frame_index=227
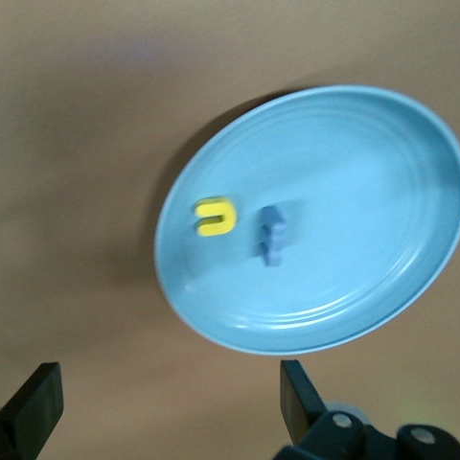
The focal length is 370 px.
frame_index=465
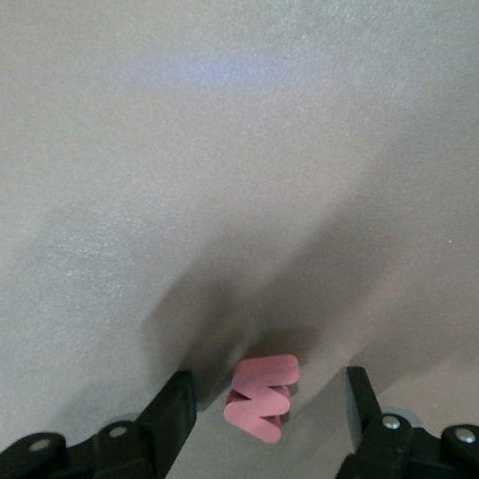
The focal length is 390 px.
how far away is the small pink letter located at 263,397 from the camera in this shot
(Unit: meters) 0.144m.
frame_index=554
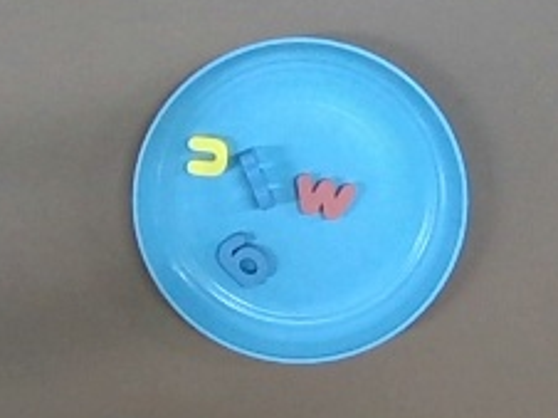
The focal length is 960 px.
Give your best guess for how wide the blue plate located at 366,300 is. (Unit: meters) 0.198m.
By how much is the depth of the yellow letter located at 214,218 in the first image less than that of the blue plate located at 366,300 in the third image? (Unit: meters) 0.352m.
